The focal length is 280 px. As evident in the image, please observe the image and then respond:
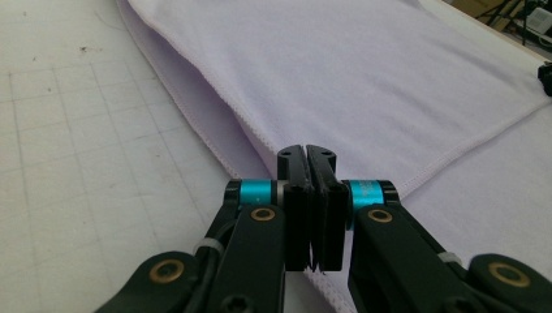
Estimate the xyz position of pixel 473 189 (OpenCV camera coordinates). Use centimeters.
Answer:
(12.6, 2.1, 17.9)

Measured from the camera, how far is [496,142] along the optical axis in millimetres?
220

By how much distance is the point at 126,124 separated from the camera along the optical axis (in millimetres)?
152

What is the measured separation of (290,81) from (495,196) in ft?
0.514

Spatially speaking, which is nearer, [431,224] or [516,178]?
[431,224]

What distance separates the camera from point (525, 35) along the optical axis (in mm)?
2433

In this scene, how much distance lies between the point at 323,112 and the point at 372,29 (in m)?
0.178

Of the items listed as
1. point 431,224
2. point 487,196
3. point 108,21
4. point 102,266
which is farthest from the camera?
point 108,21

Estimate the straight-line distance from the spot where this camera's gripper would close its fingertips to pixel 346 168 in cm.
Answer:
6.2

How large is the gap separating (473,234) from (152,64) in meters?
0.222

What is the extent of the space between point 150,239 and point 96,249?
0.063 feet

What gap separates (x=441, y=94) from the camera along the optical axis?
25.1cm

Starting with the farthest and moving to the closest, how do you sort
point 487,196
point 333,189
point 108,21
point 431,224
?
point 108,21 > point 487,196 > point 431,224 > point 333,189

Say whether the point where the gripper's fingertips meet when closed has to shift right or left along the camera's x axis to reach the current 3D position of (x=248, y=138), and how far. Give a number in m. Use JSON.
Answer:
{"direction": "left", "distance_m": 0.026}

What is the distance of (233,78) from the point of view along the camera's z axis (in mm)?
197

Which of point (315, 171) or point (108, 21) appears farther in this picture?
point (108, 21)

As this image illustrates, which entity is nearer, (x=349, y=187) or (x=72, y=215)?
(x=349, y=187)

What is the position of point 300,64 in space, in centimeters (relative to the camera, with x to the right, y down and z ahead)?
(1.9, -7.5, 23.1)

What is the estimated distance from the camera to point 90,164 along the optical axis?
13.2cm

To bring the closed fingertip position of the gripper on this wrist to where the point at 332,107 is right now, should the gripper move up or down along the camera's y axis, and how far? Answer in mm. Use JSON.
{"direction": "up", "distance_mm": 42}

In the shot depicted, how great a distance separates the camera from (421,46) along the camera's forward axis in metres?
0.312

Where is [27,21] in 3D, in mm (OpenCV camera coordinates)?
(-168, -91, 191)

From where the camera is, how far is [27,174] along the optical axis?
0.123 meters

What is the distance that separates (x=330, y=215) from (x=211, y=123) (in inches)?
4.31

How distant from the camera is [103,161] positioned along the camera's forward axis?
0.135 meters

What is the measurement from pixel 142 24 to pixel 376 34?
233 mm

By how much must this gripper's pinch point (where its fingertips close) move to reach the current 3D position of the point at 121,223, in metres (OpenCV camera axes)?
(-0.074, 0.021, 0.004)
